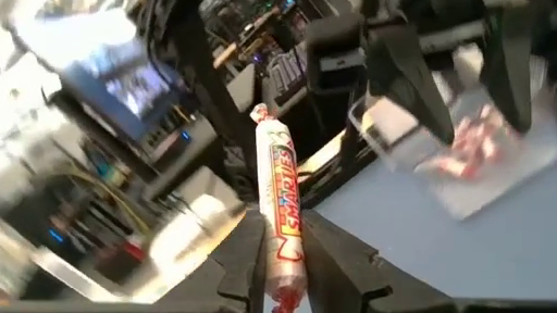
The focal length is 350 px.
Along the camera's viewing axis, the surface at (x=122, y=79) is 104 cm out.
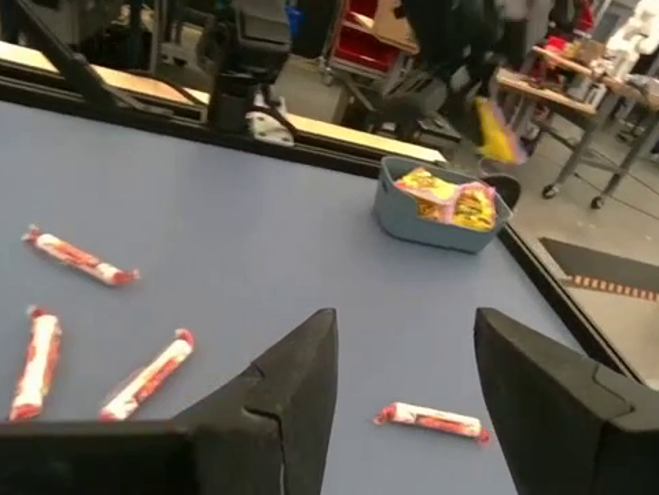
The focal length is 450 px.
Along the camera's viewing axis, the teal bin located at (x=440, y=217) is 49 cm out.
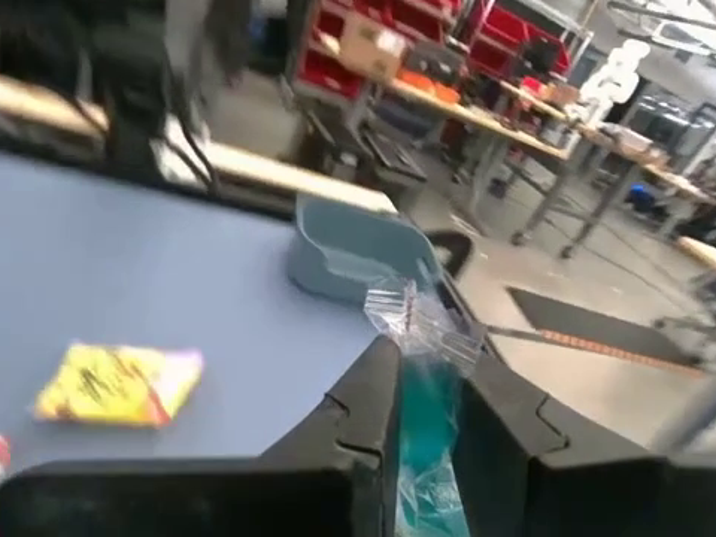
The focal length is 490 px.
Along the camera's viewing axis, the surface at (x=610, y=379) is 253 cm out.
